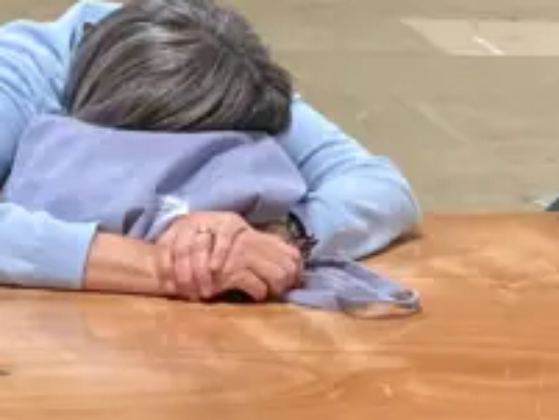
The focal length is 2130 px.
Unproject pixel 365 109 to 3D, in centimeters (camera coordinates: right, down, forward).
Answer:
(24, -28, 595)

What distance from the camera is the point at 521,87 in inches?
247

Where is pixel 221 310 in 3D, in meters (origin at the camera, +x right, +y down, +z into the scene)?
(-0.06, 0.10, 2.19)

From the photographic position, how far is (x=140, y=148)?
2.35 meters

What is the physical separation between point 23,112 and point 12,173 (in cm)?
11

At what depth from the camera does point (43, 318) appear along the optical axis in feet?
7.01

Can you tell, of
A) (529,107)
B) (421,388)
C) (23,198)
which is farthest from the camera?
(529,107)

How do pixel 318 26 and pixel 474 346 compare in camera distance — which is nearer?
pixel 474 346

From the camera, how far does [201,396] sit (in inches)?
76.4

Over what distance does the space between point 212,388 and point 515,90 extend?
4.38m

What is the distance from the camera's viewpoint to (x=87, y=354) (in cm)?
204

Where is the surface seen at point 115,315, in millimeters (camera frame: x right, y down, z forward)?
(-165, 106, 2154)

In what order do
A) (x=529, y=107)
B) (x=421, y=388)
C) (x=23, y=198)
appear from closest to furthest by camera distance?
(x=421, y=388), (x=23, y=198), (x=529, y=107)

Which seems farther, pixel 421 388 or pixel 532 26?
pixel 532 26

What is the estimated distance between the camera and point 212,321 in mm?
2154

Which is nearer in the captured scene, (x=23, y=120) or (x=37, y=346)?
(x=37, y=346)

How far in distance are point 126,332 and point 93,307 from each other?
0.28 feet

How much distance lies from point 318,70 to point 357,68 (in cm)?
13

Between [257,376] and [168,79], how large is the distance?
512mm

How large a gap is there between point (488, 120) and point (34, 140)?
3.61 m

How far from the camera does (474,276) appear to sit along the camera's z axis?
2.36 meters

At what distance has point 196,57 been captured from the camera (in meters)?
2.42

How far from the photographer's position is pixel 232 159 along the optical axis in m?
2.38
